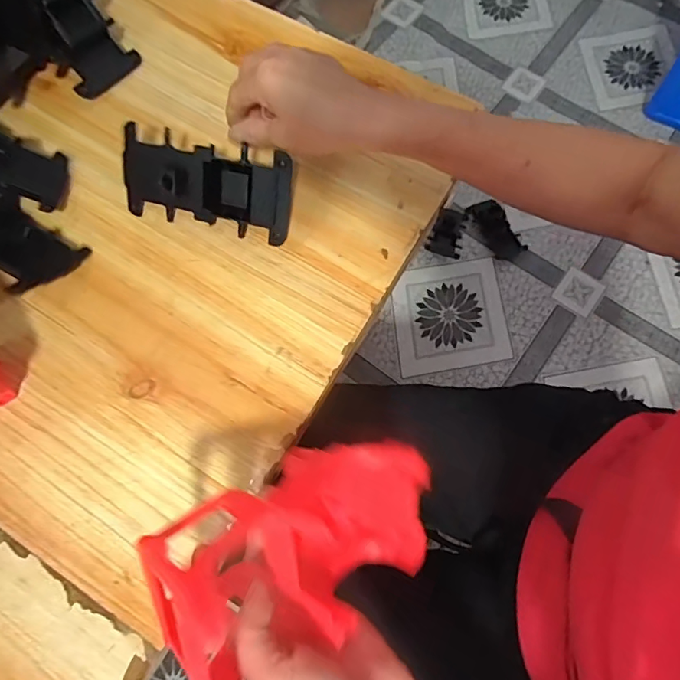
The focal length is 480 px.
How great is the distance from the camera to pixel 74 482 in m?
0.35

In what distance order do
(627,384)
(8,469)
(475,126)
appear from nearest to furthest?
(475,126) < (8,469) < (627,384)

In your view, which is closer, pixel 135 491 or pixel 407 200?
pixel 135 491

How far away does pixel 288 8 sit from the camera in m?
1.19

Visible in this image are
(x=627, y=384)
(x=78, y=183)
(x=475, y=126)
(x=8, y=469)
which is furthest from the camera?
(x=627, y=384)

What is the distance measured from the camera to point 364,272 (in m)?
0.40

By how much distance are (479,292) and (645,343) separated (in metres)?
0.33

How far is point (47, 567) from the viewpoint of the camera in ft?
1.10

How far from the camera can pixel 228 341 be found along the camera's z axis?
0.39m

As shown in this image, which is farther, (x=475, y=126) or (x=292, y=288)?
(x=292, y=288)

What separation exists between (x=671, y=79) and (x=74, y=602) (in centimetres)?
149.6

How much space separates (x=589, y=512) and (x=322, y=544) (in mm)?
211

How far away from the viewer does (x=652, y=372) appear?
36.12 inches

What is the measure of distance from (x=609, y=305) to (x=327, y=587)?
2.983ft

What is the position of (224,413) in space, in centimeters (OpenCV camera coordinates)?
(-8.8, 5.6, 36.8)

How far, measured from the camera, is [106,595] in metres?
0.33

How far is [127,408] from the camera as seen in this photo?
371mm

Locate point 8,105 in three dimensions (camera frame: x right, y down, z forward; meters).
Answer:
(-0.319, -0.225, 0.461)

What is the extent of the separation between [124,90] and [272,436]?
36.5 cm

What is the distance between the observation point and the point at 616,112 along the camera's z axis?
113.0 cm

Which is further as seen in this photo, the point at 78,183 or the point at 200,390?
the point at 78,183

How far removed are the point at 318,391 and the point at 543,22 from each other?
4.212 ft

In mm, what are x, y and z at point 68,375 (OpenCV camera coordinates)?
(-215, 28, 381)
